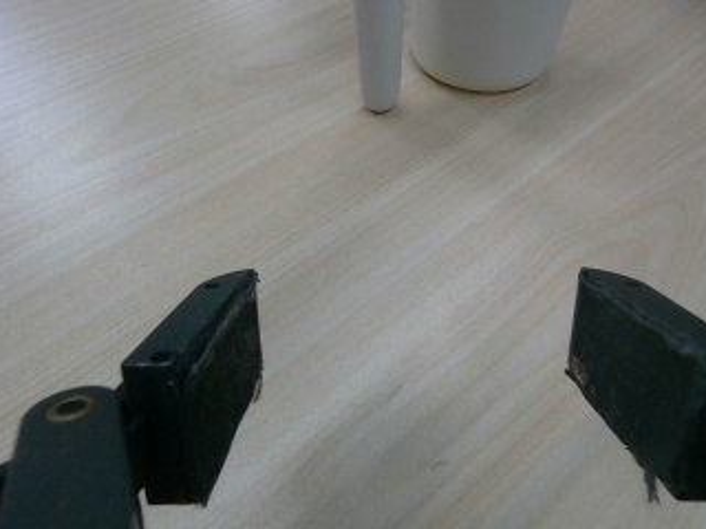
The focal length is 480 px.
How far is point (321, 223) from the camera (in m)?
0.180
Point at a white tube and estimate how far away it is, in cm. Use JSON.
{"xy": [384, 49], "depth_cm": 19.0}
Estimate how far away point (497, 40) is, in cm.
20.5
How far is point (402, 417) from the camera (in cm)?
13.7
